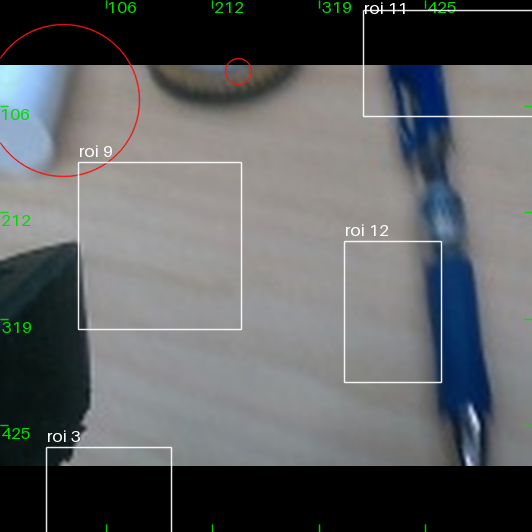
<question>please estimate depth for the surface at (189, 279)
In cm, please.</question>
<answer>19.0</answer>
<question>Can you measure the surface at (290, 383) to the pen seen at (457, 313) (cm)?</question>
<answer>4.1</answer>
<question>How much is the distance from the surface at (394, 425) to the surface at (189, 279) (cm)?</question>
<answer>6.2</answer>
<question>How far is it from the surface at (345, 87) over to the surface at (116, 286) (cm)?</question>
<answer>9.1</answer>
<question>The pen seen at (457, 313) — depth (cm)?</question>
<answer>16.7</answer>
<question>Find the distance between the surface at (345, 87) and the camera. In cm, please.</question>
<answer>22.4</answer>
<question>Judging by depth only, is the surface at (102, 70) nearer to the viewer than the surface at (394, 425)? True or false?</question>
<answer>False</answer>
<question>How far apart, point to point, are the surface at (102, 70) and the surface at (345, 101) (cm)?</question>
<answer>7.6</answer>
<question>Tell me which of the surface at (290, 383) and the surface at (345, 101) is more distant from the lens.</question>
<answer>surface at (345, 101)</answer>
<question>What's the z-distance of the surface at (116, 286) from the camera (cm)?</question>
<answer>19.1</answer>
